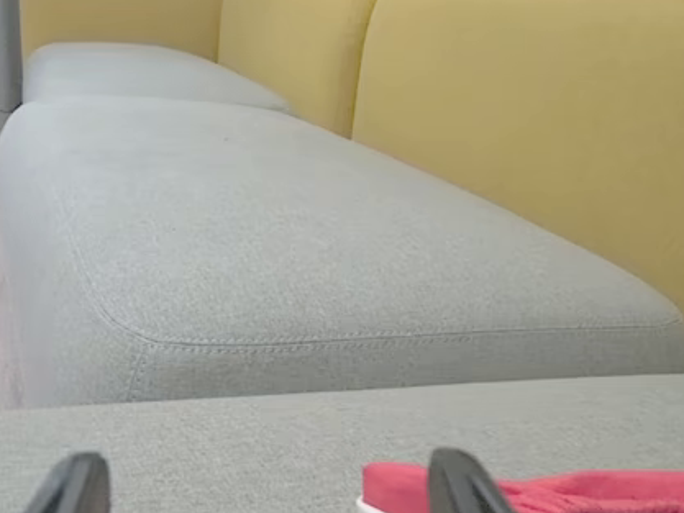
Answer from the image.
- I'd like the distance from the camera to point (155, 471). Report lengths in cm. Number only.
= 30.2
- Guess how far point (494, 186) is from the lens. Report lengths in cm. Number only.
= 117.2
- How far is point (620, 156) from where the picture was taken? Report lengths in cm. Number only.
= 93.9
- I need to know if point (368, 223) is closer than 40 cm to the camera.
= No.
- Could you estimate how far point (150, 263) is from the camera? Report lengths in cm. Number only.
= 63.5
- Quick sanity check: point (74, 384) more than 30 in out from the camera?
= No.
